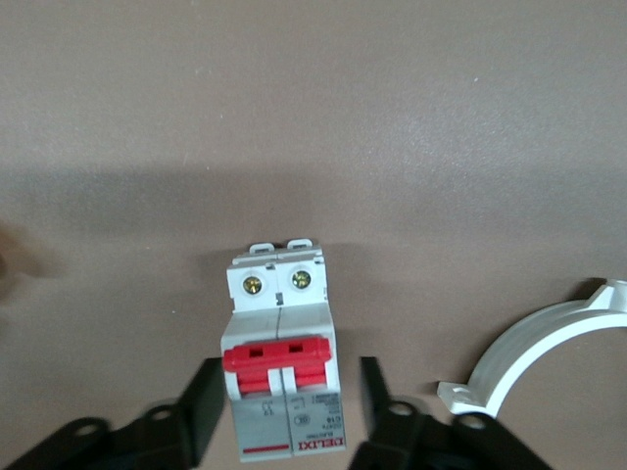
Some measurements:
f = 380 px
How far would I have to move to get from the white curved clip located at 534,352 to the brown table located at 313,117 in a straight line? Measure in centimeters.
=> about 14 centimeters
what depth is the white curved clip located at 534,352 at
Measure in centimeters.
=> about 17 centimeters
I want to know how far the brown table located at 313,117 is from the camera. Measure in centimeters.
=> about 16 centimeters
